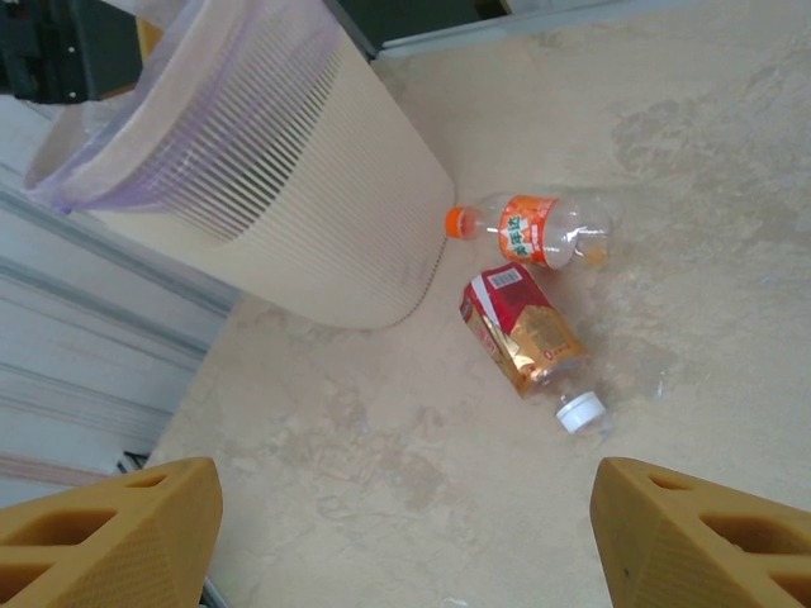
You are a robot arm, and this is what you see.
Left/right offset of the white cap at (587, 408) with respect to the end effector, in centimetres? -> 12.1 right
Give me the depth of the white cap at (587, 408). (Unit: centimetres) -> 33.5
